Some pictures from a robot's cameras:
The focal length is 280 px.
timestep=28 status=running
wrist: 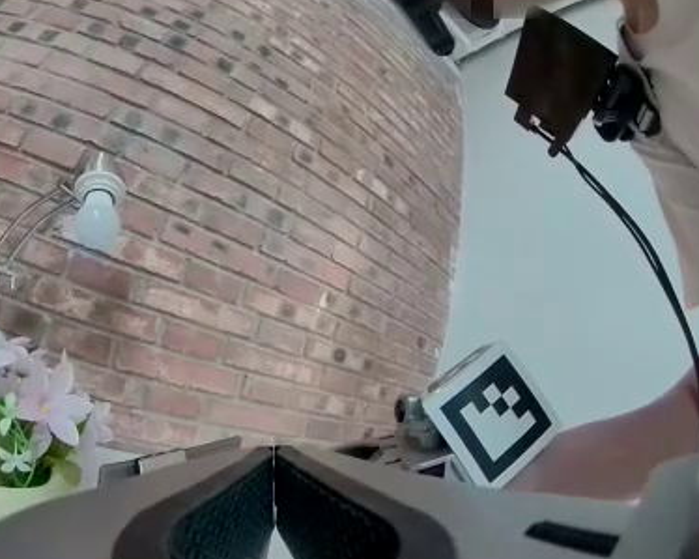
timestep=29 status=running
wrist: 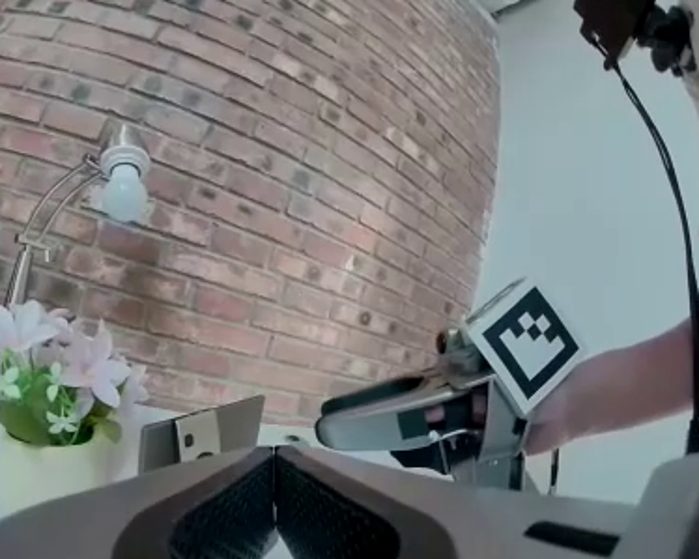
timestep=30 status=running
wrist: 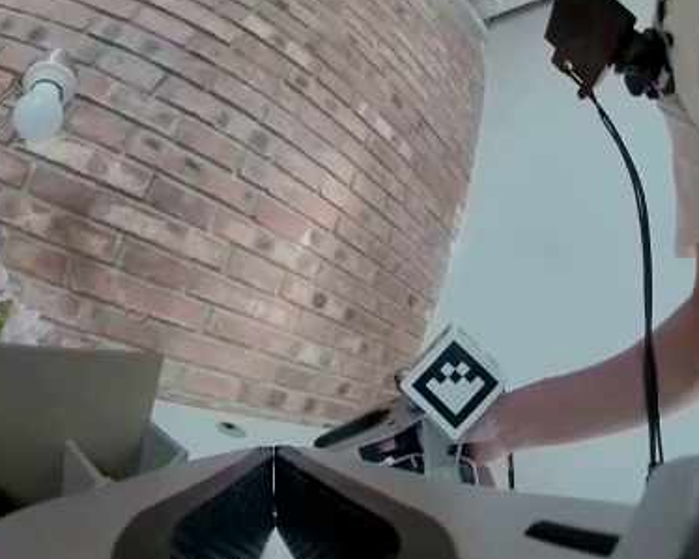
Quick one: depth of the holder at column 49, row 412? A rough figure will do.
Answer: Roughly 0.10 m from the viewpoint.
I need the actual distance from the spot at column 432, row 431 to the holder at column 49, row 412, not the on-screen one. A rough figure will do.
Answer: They're about 0.27 m apart.
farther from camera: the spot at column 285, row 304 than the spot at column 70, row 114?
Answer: yes
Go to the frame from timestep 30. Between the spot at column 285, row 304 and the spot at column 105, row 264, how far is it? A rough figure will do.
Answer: Looks like 0.35 m.
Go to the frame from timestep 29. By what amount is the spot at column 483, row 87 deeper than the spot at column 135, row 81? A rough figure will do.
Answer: The gap is 0.65 m.
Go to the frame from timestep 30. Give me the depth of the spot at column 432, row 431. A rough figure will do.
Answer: Somewhere near 0.21 m.
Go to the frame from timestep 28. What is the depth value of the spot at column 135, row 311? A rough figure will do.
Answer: The depth is 0.38 m.
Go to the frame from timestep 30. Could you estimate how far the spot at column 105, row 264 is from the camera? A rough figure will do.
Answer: The camera is 0.34 m from the spot at column 105, row 264.
